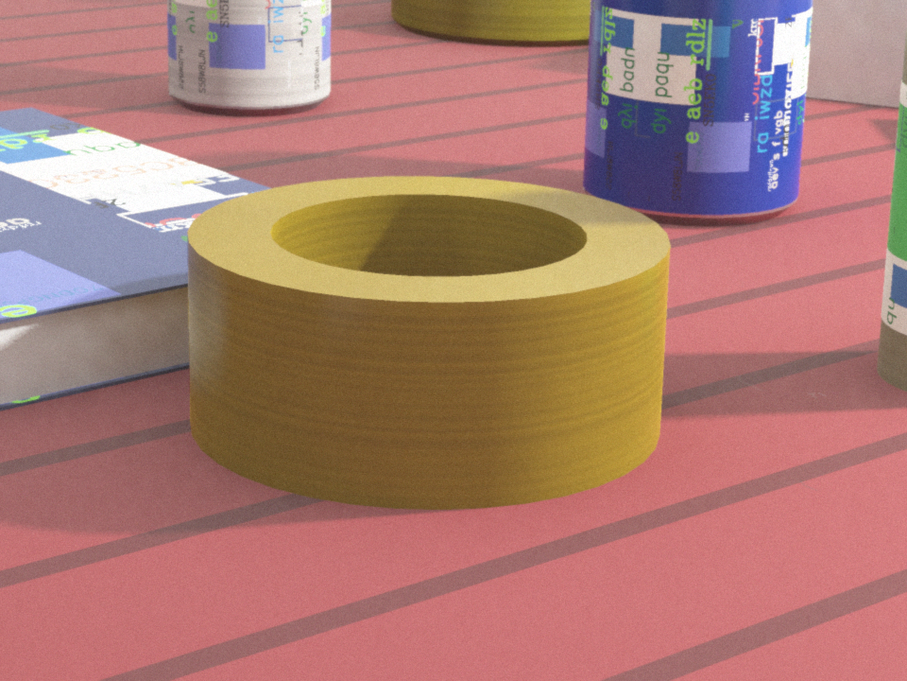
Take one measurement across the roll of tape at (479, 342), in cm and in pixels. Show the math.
Physical size ≈ 11.2 cm
Endpoints: (189, 342), (664, 342)
Apparent size = 664 - 189 = 475 px
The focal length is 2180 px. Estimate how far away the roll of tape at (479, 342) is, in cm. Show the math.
Depth = focal length * physical size / apparent size = 2180 * 11.2 / 475 = 51.4 cm
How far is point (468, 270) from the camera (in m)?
0.565
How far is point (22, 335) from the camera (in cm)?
54.0
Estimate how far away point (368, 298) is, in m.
0.471
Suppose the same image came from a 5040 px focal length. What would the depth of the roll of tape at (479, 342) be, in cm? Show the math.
Depth = focal length * physical size / apparent size = 5040 * 11.2 / 475 = 118.8 cm
